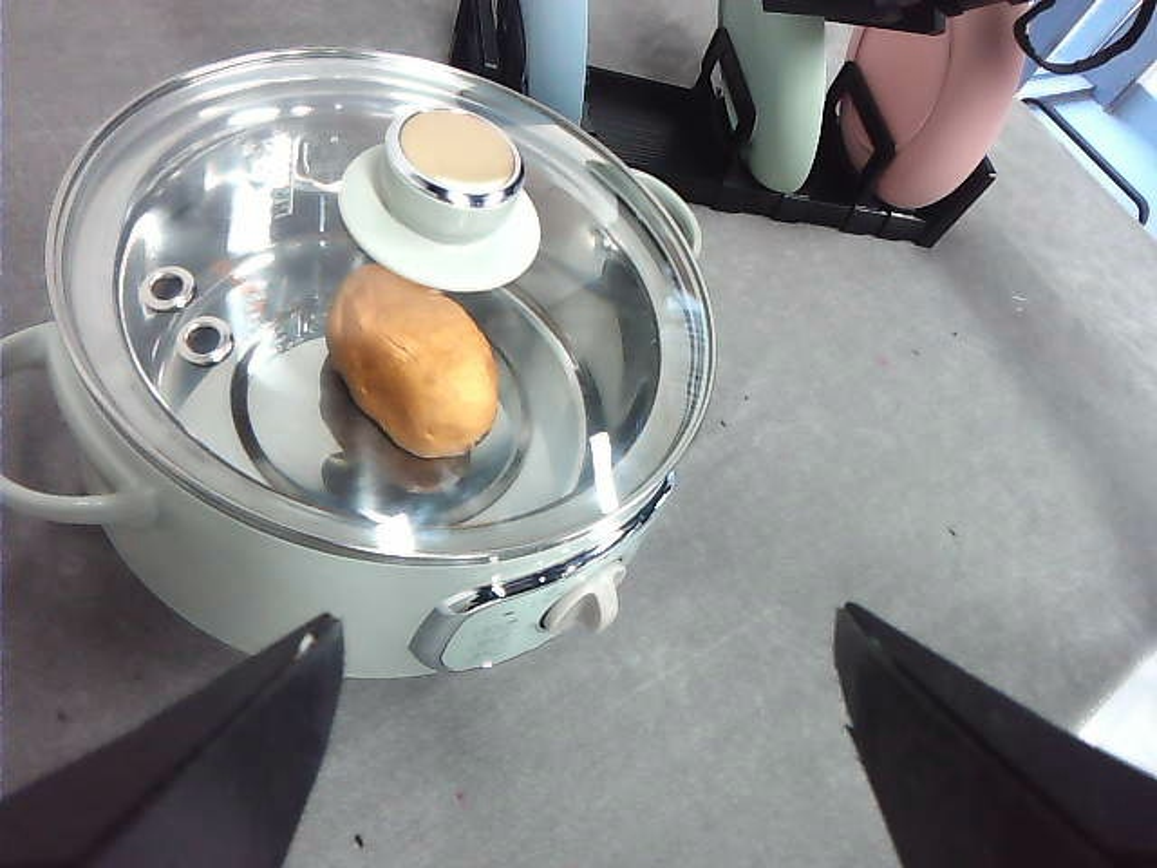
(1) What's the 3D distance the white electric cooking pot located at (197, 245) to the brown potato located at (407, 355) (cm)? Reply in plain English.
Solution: The estimated distance from the brown potato located at (407, 355) to the white electric cooking pot located at (197, 245) is 9.8 cm.
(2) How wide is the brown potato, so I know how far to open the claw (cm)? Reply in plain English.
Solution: Width-wise, the brown potato comes in at 8.5 cm.
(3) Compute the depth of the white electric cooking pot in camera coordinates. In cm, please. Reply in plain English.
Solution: From the lens, the white electric cooking pot is about 34.0 cm away.
